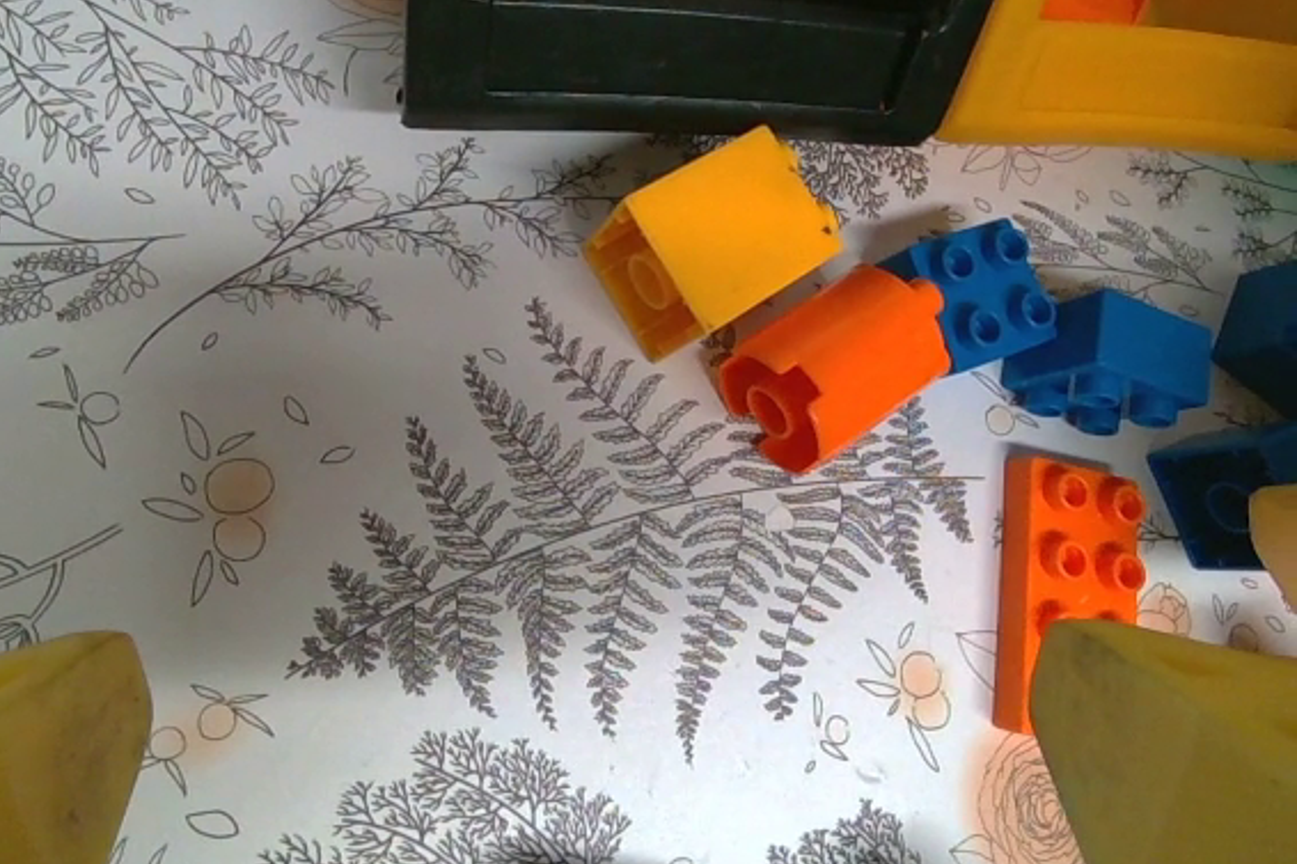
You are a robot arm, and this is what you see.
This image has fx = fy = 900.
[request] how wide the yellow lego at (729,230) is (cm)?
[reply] It's about 3.1 centimetres across.
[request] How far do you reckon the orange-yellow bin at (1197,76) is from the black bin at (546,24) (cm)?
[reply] About 16.1 centimetres.
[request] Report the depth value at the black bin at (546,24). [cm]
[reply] Maybe 16.8 centimetres.
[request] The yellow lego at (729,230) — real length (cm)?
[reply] It measures roughly 4.8 centimetres.
